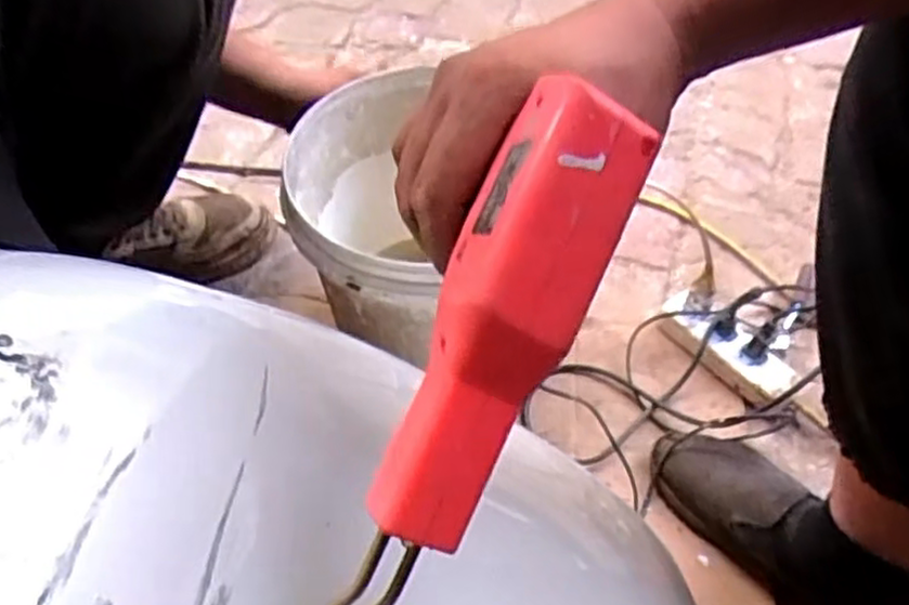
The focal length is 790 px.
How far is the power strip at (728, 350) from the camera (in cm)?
86.6
